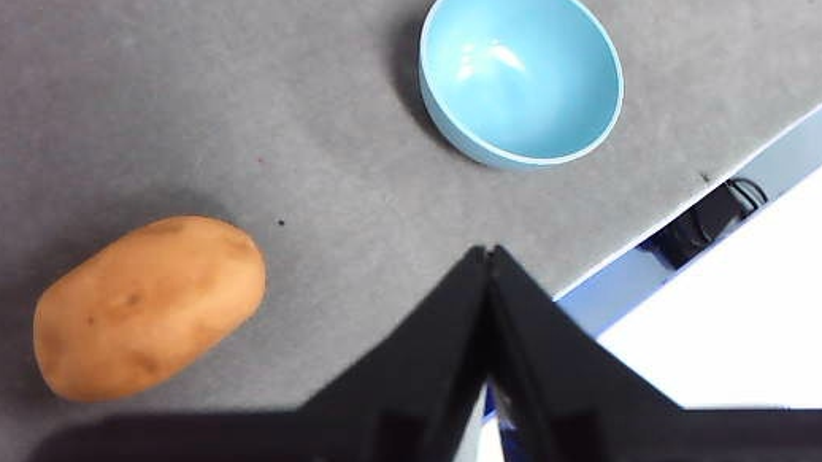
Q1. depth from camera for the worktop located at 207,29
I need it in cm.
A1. Around 40.3 cm

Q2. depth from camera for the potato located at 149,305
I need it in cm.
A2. Around 29.4 cm

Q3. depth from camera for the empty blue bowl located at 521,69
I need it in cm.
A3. Around 45.8 cm

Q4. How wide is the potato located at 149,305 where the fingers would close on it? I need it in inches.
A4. Around 2.4 in

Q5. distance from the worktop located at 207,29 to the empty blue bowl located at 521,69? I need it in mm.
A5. Around 187 mm

